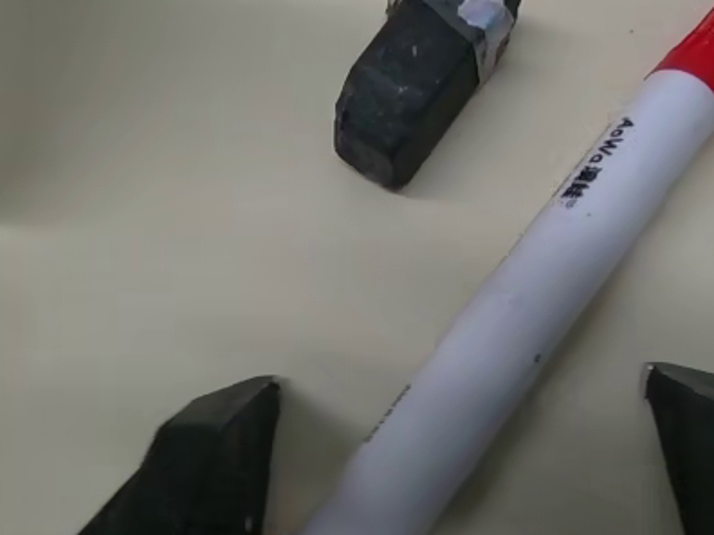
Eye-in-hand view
Based on this photo, what's the distance between the spot at (487, 465) and the small black block at pixel (419, 67)? (in m) Number only. Answer: 0.06
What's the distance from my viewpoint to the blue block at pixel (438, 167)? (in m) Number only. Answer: Not found
Do you have the red marker in sight? Answer yes or no. Answer: Yes
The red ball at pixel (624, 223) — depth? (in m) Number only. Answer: Not found
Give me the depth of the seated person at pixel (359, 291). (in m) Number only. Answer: Not in this picture
